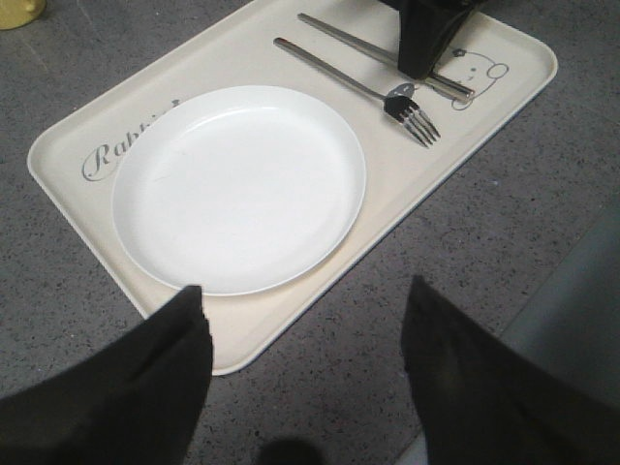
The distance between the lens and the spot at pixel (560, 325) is 0.29 m.
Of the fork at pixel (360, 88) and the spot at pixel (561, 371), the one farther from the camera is the fork at pixel (360, 88).
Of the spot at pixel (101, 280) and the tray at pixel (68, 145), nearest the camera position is the spot at pixel (101, 280).
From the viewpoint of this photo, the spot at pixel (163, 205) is 0.36 m away.
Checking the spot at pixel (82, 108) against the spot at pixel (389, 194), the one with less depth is the spot at pixel (389, 194).
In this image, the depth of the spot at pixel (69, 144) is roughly 0.40 m.
